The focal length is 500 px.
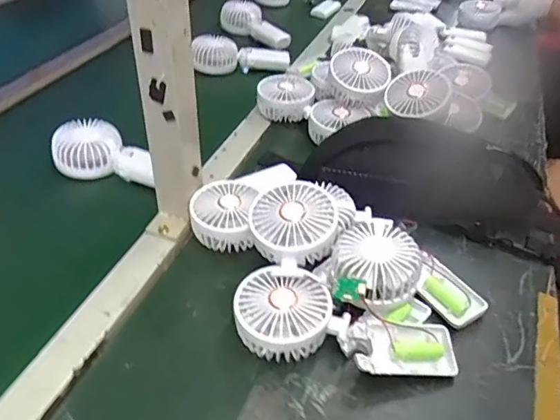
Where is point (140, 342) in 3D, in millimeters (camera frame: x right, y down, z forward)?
(-129, 123, 458)

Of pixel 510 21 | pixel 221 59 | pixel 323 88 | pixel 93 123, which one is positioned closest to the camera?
pixel 93 123

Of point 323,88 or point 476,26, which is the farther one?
point 476,26

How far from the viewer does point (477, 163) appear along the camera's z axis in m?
0.57

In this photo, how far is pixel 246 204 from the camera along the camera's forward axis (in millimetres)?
559

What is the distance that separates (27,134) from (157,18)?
17.35 inches

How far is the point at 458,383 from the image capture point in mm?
430

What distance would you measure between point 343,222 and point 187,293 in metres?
0.18

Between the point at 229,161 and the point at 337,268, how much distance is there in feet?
0.86

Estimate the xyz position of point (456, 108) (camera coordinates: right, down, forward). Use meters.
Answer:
(0.250, -0.144, 0.701)

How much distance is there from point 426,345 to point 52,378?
0.33 meters

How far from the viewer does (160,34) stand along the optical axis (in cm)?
43.8

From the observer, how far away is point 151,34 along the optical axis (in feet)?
1.44

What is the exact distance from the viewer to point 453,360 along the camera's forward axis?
1.435 ft

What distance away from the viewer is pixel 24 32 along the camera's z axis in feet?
4.08

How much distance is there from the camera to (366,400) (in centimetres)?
42.2

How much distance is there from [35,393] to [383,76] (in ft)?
1.91

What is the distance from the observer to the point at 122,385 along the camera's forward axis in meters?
0.42

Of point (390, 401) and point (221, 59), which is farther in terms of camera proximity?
point (221, 59)

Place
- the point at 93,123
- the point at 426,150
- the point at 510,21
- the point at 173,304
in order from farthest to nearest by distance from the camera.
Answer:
the point at 510,21 > the point at 93,123 > the point at 426,150 > the point at 173,304

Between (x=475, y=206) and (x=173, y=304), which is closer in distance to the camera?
(x=173, y=304)

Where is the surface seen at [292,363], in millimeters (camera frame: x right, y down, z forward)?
(12, 138, 445)

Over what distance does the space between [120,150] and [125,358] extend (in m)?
0.30
